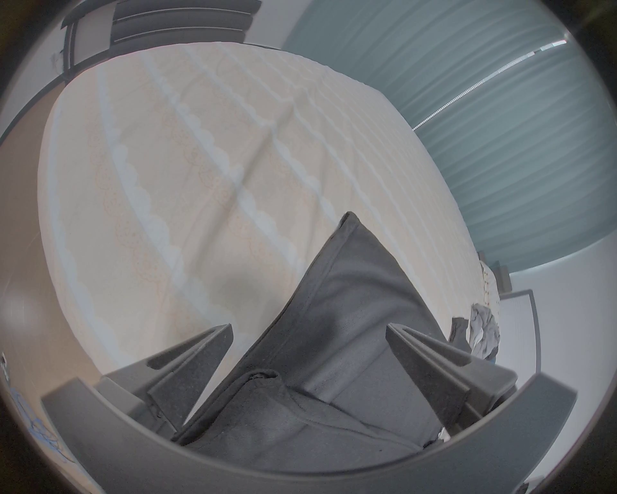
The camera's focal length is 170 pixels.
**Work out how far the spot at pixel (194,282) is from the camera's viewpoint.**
about 10.0 cm

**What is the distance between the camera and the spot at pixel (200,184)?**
about 11.7 cm

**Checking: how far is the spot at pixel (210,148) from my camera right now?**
about 12.8 cm

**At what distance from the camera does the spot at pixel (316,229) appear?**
about 16.7 cm

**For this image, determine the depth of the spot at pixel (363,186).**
about 23.7 cm

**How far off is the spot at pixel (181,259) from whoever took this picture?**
about 9.8 cm

